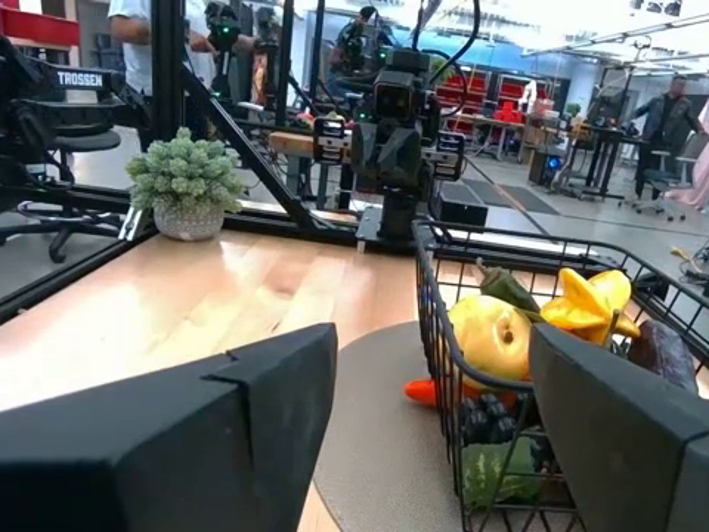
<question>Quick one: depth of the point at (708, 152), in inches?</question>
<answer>179.7 inches</answer>
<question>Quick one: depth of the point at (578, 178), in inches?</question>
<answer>211.8 inches</answer>
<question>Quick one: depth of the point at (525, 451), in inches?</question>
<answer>11.0 inches</answer>
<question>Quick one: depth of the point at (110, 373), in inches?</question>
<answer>15.9 inches</answer>
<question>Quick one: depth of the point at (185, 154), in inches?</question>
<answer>26.0 inches</answer>
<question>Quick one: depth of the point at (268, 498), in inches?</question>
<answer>2.8 inches</answer>
